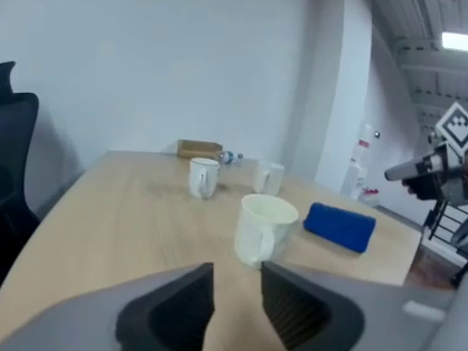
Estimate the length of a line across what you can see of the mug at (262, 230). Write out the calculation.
True span: about 7.0 cm
Endpoints: (237, 226), (287, 235)
Span in pixels = sqrt((287 - 237)^2 + (235 - 226)^2) = 51 px
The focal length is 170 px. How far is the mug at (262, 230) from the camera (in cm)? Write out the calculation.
Distance = focal length * true span / span in pixels = 170 * 7.0 / 51 = 23.3 cm
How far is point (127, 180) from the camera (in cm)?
45.3
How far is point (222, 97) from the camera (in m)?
0.917
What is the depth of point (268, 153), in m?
1.202
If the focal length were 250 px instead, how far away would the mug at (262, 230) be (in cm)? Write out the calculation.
Distance = focal length * true span / span in pixels = 250 * 7.0 / 51 = 34.3 cm
